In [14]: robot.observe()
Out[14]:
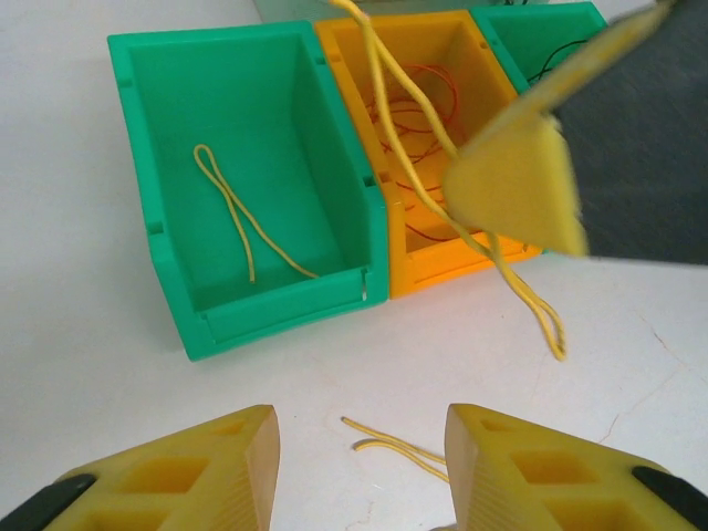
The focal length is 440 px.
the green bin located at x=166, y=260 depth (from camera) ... 20.1 cm
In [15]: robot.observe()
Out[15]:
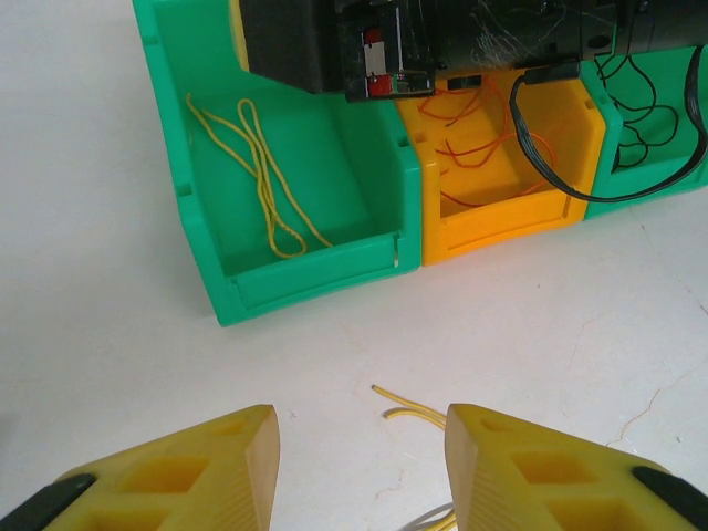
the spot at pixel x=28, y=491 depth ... 21.8 cm
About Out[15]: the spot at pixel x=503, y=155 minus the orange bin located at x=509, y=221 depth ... 5.8 cm
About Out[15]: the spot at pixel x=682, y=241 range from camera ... 33.7 cm
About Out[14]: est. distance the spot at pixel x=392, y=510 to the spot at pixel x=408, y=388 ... 7.1 cm
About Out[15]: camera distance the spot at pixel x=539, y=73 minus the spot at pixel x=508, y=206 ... -12.1 cm
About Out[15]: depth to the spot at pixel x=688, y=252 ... 33.4 cm
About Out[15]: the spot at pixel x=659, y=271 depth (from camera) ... 32.4 cm
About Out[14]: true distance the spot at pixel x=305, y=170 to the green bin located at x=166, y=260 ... 14.7 cm
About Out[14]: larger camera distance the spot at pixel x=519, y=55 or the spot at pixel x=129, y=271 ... the spot at pixel x=519, y=55
